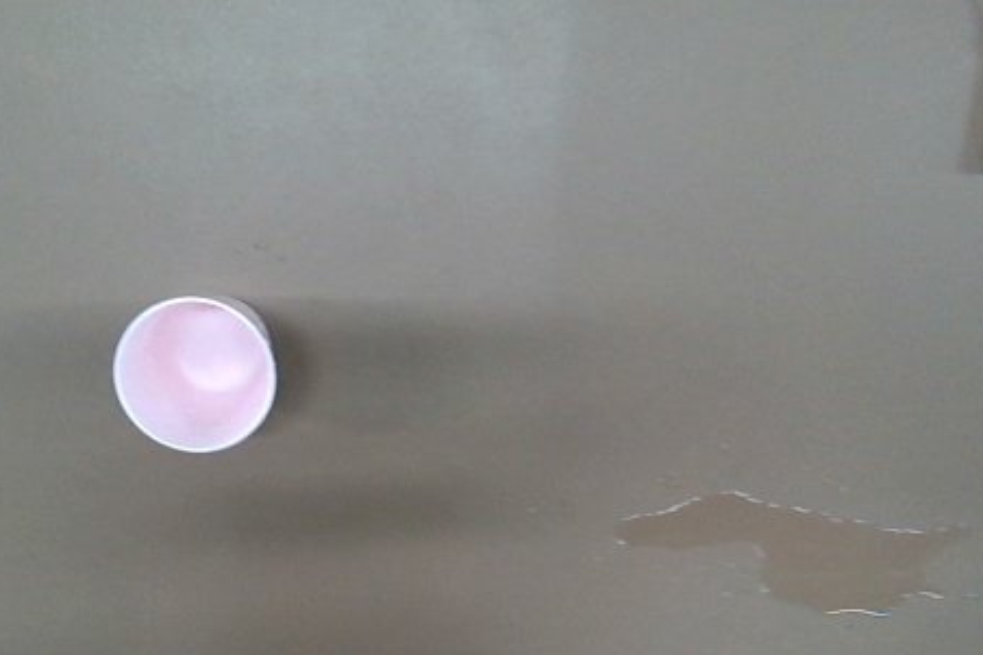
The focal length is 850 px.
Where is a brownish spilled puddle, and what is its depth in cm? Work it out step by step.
Position in the image: (827, 564)
Edge pixels: (781, 599), (795, 508)
Apparent span = √((795 − 781)² + (599 − 508)²) = 92 px
Real span ≈ 6.4 cm
Distance = focal length × real span / apparent span = 850 × 6.4 / 92 = 59.1 cm
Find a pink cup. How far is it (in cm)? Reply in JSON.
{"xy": [194, 357], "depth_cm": 47.5}
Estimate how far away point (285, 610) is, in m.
0.538
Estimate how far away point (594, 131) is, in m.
0.464
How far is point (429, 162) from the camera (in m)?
0.463
